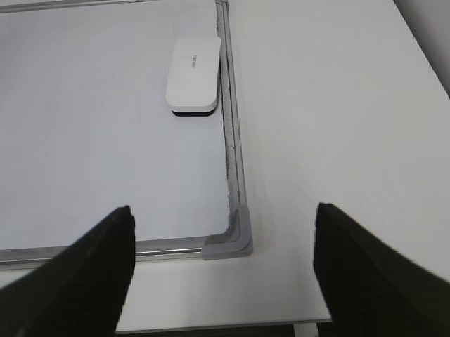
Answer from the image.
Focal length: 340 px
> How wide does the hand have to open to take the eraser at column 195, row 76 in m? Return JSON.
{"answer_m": 0.068}
